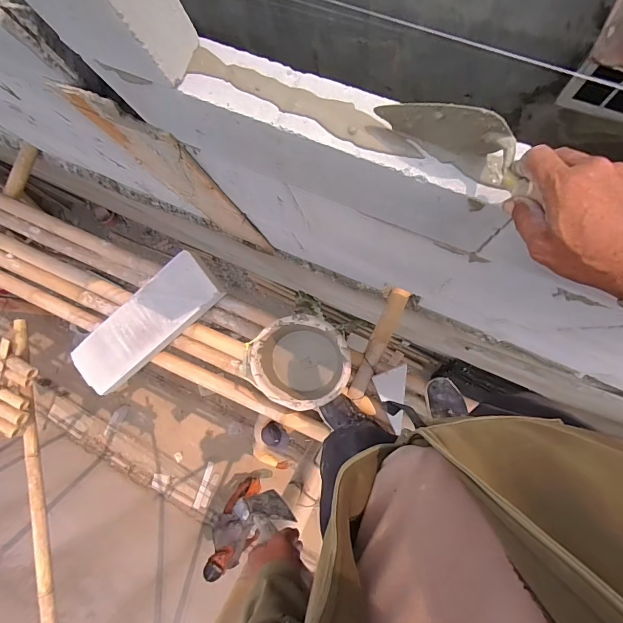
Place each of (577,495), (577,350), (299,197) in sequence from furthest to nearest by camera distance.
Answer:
(577,350) > (299,197) > (577,495)

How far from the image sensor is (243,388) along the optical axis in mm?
1417

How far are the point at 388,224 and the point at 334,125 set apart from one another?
231 mm

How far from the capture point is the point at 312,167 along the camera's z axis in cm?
55.2

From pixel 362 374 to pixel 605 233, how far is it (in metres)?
1.088

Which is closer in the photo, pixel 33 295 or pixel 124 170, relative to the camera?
pixel 124 170

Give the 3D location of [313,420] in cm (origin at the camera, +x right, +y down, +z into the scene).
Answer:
(0.6, 37.7, 135.3)

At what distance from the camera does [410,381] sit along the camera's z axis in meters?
1.422

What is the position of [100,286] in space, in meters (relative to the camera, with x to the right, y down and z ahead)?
(-0.825, -0.097, 1.540)

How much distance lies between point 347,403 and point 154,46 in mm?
1085

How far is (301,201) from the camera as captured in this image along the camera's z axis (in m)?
0.753

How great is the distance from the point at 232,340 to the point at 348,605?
4.199 feet

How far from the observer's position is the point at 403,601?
0.723ft

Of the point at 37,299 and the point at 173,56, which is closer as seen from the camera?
the point at 173,56

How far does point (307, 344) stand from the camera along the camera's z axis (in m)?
1.281

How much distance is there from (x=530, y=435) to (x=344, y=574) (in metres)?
0.175

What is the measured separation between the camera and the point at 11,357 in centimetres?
153.5

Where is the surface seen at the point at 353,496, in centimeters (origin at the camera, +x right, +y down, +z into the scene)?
(3.6, 15.6, 33.1)

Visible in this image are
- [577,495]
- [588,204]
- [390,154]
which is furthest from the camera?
[390,154]

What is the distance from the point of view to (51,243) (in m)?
1.612

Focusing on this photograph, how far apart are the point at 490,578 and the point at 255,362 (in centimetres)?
103.7

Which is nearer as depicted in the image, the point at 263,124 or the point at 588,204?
the point at 588,204

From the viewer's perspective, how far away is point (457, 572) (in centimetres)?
22.4
